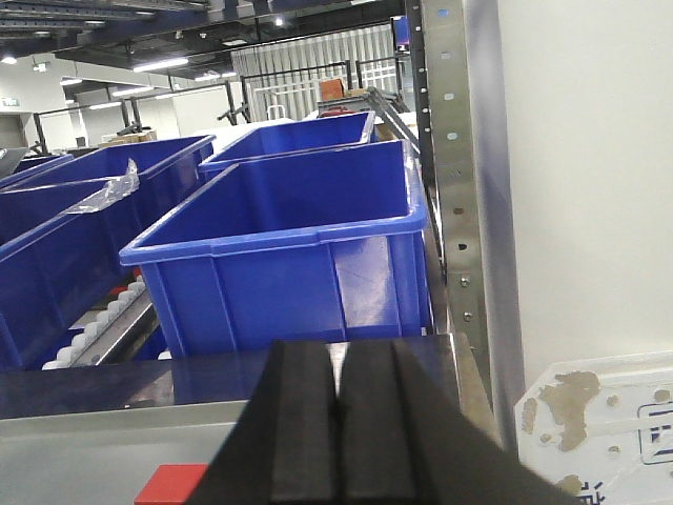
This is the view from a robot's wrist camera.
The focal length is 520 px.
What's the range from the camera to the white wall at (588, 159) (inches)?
about 29.7 inches
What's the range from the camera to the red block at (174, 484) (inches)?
about 13.7 inches
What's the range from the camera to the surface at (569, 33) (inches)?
about 27.5 inches
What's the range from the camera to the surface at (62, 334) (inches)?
about 32.4 inches
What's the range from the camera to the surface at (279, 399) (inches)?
about 3.5 inches
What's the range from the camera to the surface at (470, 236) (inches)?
about 28.4 inches
